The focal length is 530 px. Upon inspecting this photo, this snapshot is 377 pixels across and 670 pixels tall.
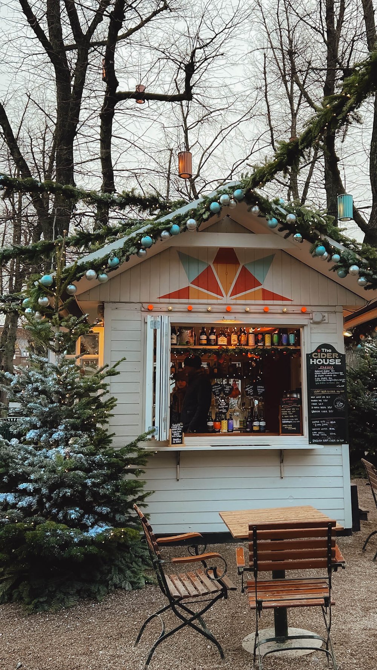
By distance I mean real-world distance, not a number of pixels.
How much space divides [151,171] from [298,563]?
10543mm

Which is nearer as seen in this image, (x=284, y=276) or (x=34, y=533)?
(x=34, y=533)

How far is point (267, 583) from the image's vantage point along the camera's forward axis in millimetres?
3418

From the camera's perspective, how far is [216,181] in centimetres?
1384

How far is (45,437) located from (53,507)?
2.14ft

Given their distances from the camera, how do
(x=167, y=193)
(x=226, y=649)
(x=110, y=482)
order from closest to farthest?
(x=226, y=649)
(x=110, y=482)
(x=167, y=193)

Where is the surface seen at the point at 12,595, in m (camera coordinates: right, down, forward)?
(-1.58, 2.33, 4.73)

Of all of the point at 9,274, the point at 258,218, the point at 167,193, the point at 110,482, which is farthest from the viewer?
the point at 167,193

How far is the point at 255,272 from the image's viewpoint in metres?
6.78

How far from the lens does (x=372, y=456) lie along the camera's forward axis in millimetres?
10820

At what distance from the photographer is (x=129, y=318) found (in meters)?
6.52

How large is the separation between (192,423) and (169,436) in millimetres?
1000

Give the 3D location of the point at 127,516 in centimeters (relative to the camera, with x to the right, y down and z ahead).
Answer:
(-67, 198, 577)

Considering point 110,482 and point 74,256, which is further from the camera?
point 74,256

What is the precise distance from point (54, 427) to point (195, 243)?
270cm

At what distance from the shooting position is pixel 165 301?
659 cm

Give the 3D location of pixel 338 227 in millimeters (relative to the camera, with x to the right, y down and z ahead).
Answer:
(1742, -1248, 6125)

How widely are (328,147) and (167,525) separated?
27.7 ft

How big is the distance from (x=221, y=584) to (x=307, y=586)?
572 millimetres

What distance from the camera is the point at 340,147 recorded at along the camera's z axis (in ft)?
43.5

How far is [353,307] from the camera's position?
703 centimetres

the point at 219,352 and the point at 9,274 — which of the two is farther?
the point at 9,274

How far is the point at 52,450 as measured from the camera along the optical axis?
4898mm
